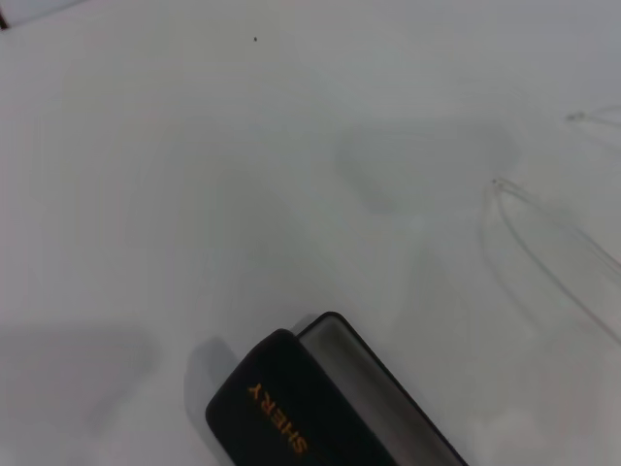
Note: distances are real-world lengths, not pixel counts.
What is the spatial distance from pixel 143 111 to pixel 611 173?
0.273 meters

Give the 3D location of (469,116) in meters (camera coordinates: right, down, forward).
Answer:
(0.099, -0.072, 0.357)

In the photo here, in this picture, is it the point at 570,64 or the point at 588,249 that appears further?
the point at 570,64

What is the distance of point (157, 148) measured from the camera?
313mm

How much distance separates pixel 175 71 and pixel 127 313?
0.142 meters

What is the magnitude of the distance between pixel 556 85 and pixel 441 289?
0.167m

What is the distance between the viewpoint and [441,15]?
0.385 meters

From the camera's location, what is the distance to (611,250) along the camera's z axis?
1.088ft

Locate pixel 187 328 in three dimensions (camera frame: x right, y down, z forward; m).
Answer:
(-0.054, 0.043, 0.276)

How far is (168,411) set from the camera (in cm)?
26.0

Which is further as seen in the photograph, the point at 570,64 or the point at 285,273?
the point at 570,64

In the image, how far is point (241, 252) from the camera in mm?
296

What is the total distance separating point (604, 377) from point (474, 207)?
10.8 cm

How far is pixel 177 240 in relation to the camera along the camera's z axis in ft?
0.963

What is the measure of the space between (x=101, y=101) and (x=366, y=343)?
0.620ft

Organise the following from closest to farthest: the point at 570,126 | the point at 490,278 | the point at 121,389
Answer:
the point at 121,389 → the point at 490,278 → the point at 570,126

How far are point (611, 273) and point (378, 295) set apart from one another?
133 mm

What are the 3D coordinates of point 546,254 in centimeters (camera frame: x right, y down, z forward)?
(13.2, 1.0, 32.4)

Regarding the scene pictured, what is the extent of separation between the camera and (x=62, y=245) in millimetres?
283

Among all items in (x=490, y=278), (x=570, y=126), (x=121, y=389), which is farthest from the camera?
(x=570, y=126)

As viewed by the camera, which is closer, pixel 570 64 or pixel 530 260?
pixel 530 260

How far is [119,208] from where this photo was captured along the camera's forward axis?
29.5 cm

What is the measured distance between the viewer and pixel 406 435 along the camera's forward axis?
0.266 metres
